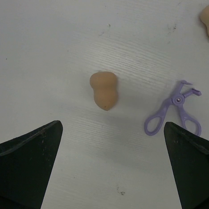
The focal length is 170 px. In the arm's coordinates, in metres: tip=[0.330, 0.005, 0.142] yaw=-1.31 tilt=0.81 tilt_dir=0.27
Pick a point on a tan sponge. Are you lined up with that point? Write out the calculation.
Tan sponge: at (104, 90)
Spot straight below the gripper: (116, 110)
Offset right in the image ≈ -0.016 m
Offset up in the image ≈ 0.031 m
Image right, in the arm's axes = (cos(yaw), sin(yaw)) = (cos(-1.31), sin(-1.31)) = (0.258, -0.966)
Image up, in the arm's axes = (-sin(yaw), cos(yaw)) = (0.966, 0.258)
Move = offset right * image right + offset up * image up = -0.016 * (0.258, -0.966) + 0.031 * (0.966, 0.258) = (0.026, 0.023) m
Goal = tip + move = (0.330, 0.005) + (0.026, 0.023) = (0.356, 0.028) m
Length of the move = sqrt(0.026^2 + 0.023^2) = 0.035 m
Lined up (within 0.02 m)? 0.035 >= 0.02, so no
